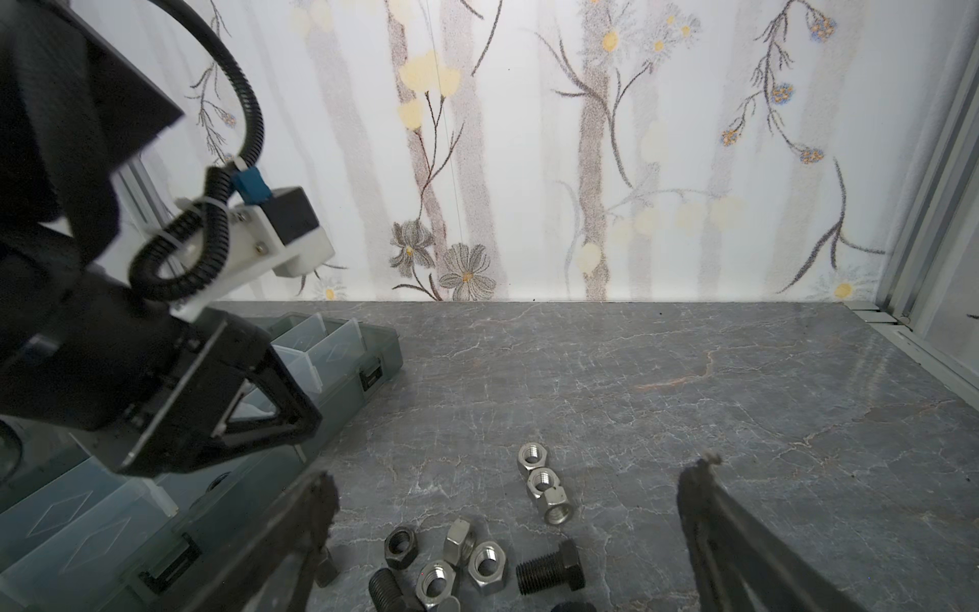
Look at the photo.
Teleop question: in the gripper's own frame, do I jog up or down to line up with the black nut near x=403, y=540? Down
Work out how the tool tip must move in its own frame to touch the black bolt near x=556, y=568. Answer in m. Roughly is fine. 0.04 metres right, 0.15 metres down, 0.06 metres forward
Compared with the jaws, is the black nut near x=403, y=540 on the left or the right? Left
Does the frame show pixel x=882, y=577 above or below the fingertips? Below
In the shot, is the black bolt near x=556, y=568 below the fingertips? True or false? True
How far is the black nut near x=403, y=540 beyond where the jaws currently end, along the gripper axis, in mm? 92 millimetres
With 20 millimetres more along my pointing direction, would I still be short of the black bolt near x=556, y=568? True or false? True
